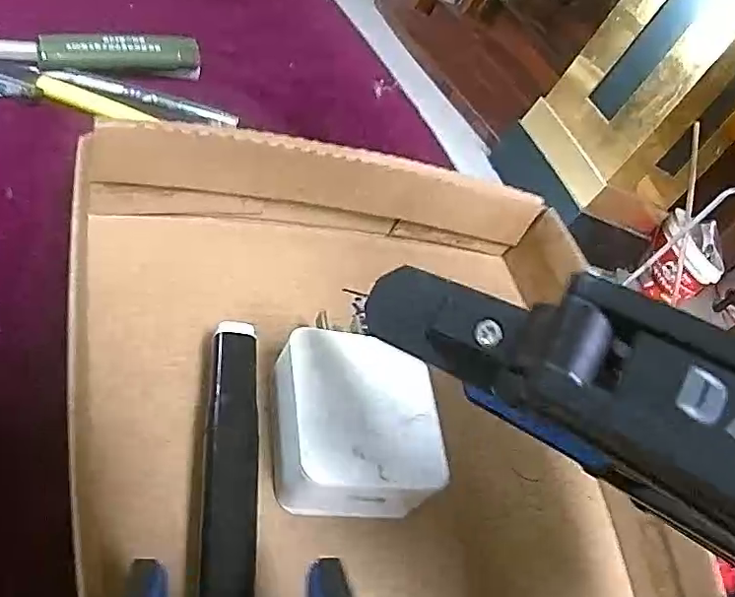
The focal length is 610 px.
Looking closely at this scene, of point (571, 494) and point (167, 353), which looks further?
point (571, 494)

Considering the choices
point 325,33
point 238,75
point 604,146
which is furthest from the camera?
point 604,146

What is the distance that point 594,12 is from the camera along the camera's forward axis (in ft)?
9.16

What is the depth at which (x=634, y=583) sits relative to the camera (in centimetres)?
20.9

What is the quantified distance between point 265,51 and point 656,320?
13.08 inches

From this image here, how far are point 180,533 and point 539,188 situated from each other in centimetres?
210.2

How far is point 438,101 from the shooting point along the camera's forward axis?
2.42m

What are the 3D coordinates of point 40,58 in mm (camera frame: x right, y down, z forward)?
(-140, -118, 237)

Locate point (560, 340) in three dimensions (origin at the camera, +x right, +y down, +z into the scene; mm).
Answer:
(26, 5, 80)

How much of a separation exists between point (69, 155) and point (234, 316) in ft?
0.33

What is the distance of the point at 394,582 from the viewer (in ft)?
0.54

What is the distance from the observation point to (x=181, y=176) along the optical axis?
0.21 metres

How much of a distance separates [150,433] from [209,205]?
0.313 ft

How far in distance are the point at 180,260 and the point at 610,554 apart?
199 mm

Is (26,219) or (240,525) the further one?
(26,219)

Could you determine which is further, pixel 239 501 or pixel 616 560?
pixel 616 560

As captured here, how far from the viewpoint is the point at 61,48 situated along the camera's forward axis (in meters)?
0.24

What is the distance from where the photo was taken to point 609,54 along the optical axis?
5.991 ft

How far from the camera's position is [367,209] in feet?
0.82

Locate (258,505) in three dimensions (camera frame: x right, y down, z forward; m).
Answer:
(-0.030, 0.058, 0.162)

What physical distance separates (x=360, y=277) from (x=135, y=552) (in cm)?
13.9

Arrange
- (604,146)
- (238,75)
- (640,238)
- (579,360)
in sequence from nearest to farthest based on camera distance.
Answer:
(579,360)
(238,75)
(604,146)
(640,238)

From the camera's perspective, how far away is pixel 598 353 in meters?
0.08
